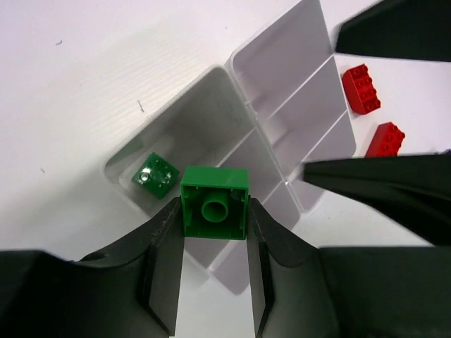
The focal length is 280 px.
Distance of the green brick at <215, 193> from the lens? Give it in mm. 133 mm.
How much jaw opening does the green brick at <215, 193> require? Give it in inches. 1.2 in.
